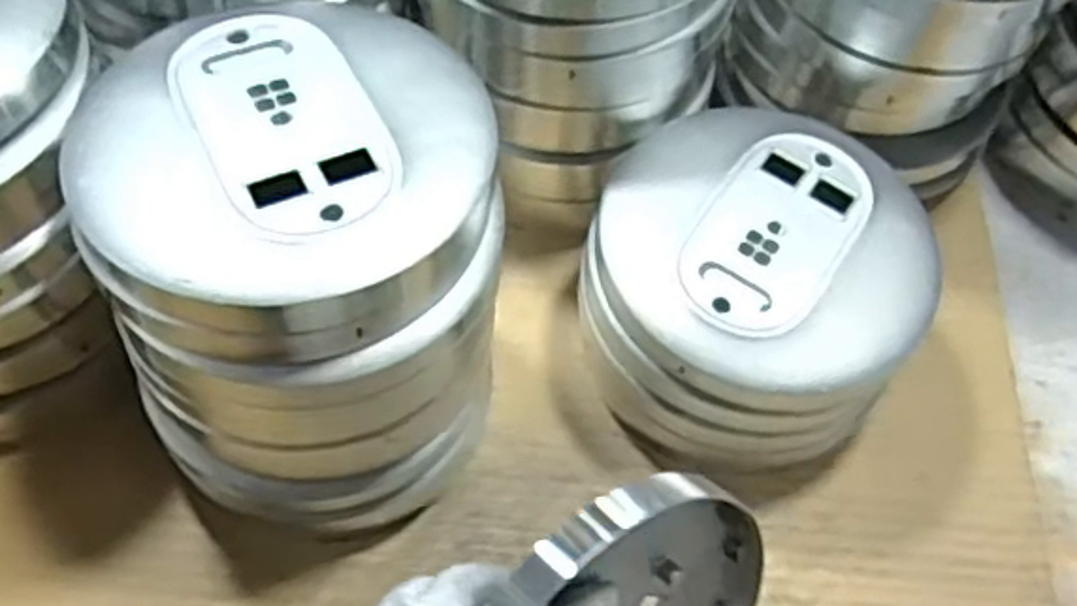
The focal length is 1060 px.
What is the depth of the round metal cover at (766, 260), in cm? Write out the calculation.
Edges: (600, 260), (940, 260)
Real size ≈ 13.6 cm
Size in the image = 940 − 600 = 340 px
Distance = focal length × real size / size in the image = 1060 × 13.6 / 340 = 42.4 cm
